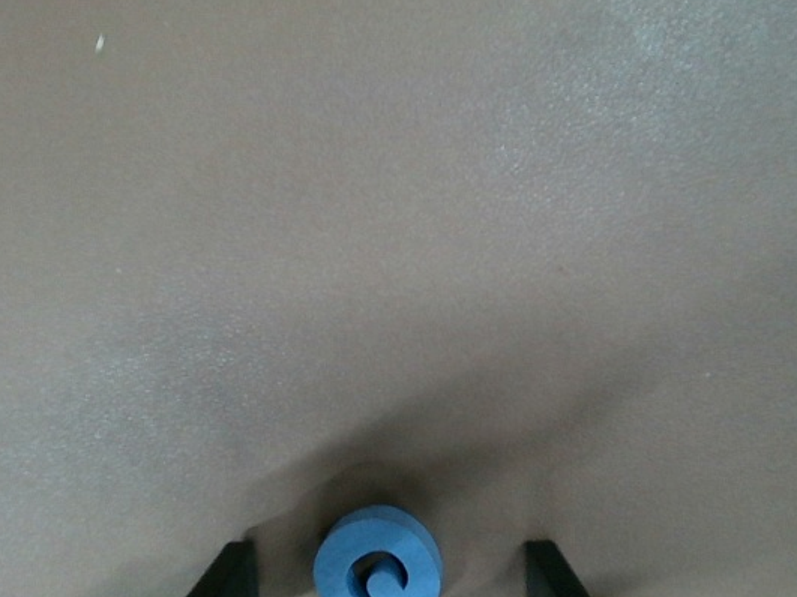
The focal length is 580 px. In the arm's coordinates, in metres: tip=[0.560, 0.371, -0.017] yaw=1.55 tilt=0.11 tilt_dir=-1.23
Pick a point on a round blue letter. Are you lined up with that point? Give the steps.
Round blue letter: pixel (378, 567)
Where the gripper would land: (391, 560)
Error right in the picture ≈ 0.000 m
Error up in the picture ≈ 0.006 m
Picture right, in the arm's axes = (cos(yaw), sin(yaw)) = (cos(1.55), sin(1.55)) = (0.021, 1.000)
Picture up, in the arm's axes = (-sin(yaw), cos(yaw)) = (-1.000, 0.021)
Move = error right × picture right + error up × picture up = 0.000 × (0.021, 1.000) + 0.006 × (-1.000, 0.021) = (-0.006, 0.000) m
New position = tip + move = (0.560, 0.371) + (-0.006, 0.000) = (0.554, 0.371) m
Distance to move = √((-0.006)² + 0.000²) = 0.006 m
Lined up (within 0.02 m)? 0.006 < 0.02, so yes
